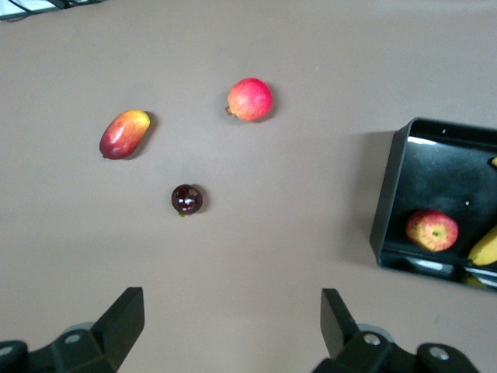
> Reading the image from left to right, which do you come to first, the red-yellow mango-like fruit located at (123, 135) or the banana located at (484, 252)?
A: the banana
B: the red-yellow mango-like fruit
B
> Explaining to a person looking back at the camera: is the banana on their left or right relative to the red-yellow mango-like fruit located at (123, 135)?
A: left
B: right
A
> To get the apple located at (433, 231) out of the picture by the longest sideways route, do I slide it right or left?
A: left
B: right
A
